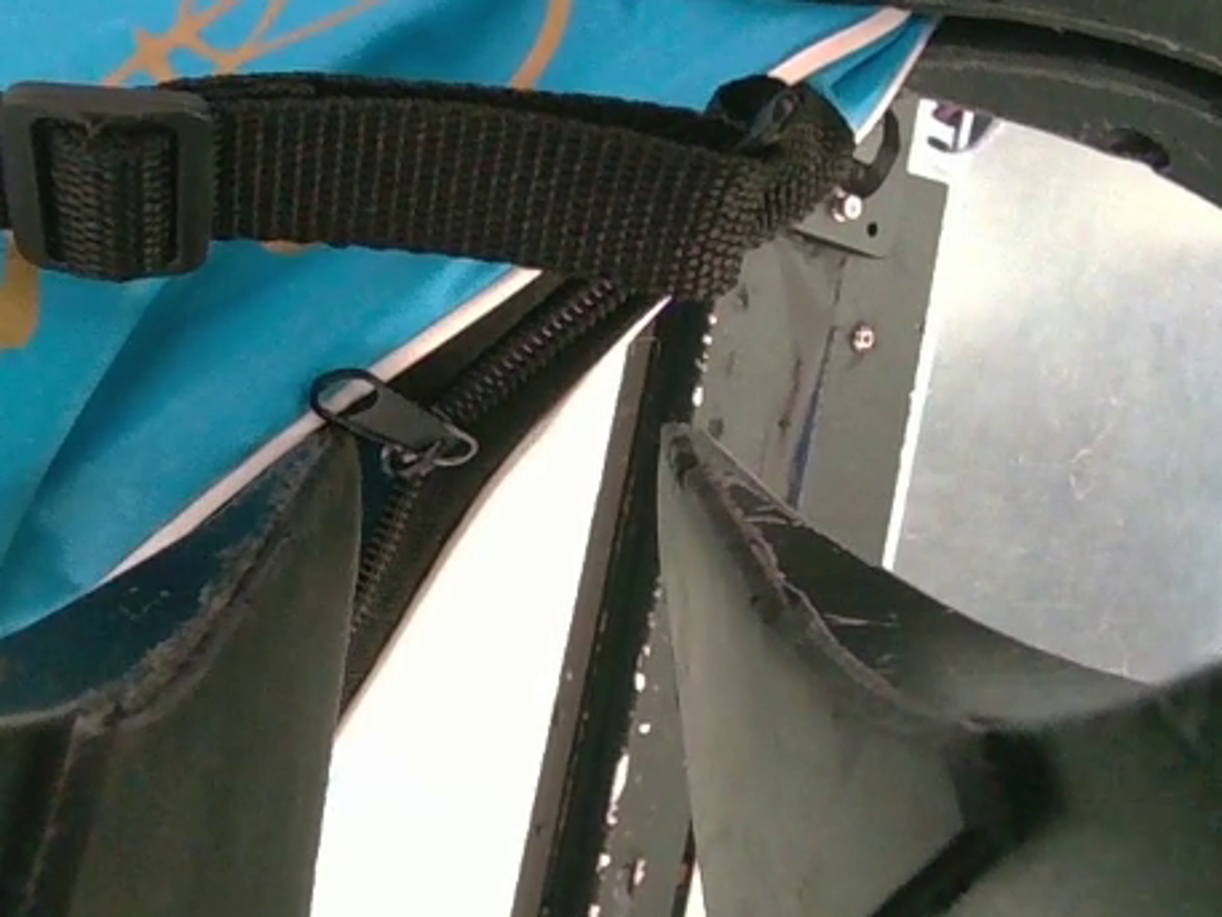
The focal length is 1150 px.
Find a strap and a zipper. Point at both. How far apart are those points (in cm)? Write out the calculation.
Strap: at (584, 185), depth ≈ 12.6 cm
Zipper: at (348, 397), depth ≈ 14.5 cm
Gap in the image plane ≈ 3.8 cm
Depth gap = 14.5 − 12.6 = 1.9 cm
Straight-line distance = √(gap in the image plane² + depth gap²) = √(3.8² + 1.9²) = 4.2 cm
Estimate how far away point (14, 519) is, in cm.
13.4
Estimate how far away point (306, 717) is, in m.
0.103
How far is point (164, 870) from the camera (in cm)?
6.4
